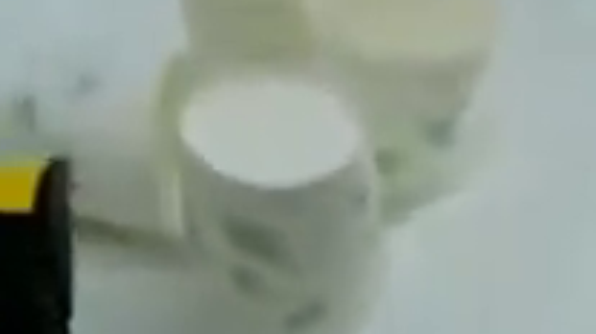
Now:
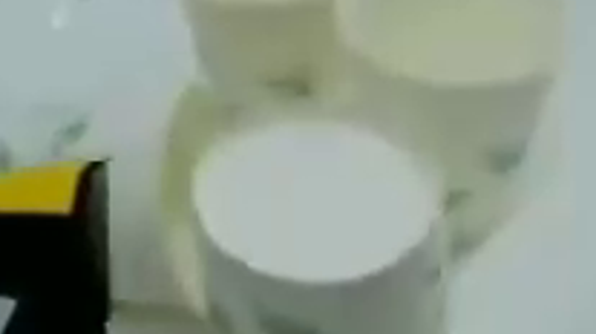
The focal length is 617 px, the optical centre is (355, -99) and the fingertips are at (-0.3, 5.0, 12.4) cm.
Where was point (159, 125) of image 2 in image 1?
[152, 85]
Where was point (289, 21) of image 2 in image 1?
[268, 2]
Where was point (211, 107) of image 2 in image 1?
[197, 67]
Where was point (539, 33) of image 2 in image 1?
[478, 25]
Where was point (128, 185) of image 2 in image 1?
[122, 134]
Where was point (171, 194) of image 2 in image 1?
[159, 141]
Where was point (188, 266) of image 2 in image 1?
[171, 201]
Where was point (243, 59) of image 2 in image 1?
[227, 34]
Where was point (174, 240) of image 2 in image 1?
[160, 181]
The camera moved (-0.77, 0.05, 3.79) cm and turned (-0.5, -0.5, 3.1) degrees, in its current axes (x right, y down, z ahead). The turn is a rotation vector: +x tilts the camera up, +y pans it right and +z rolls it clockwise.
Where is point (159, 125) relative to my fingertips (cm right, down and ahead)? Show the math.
Match in image 1: (152, 85)
Lens distortion: too large to triangulate
Depth by eye: about 15.8 cm
Right of the camera: about -5.5 cm
Down from the camera: about 6.2 cm
Offset = (right, down, depth) - fingertips = (-5.5, 6.2, 15.8) - (-0.3, 5.0, 12.4) = (-5.2, 1.2, 3.4) cm
Would closing now pinch that exact spot? no
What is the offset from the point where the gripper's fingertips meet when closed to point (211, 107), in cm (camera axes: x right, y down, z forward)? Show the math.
Match in image 1: (197, 67)
Lens distortion: too large to triangulate
Depth by eye: about 17.4 cm
Right of the camera: about -4.3 cm
Down from the camera: about 6.2 cm
Offset = (right, down, depth) - fingertips = (-4.3, 6.2, 17.4) - (-0.3, 5.0, 12.4) = (-4.0, 1.2, 5.0) cm
Would closing now pinch that exact spot? no
